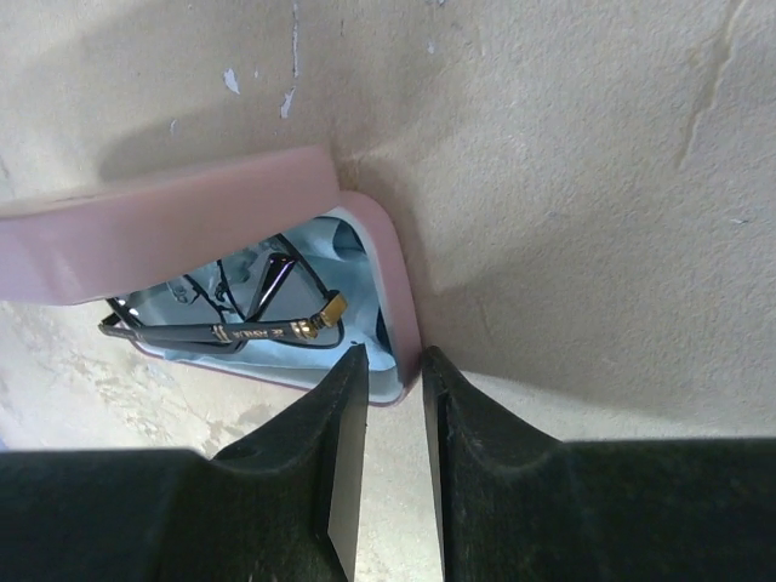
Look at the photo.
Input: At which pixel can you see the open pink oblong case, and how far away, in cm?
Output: (183, 229), 8 cm
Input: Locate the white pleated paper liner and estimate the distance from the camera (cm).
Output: No white pleated paper liner in view, so I can't say.
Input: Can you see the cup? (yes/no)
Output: no
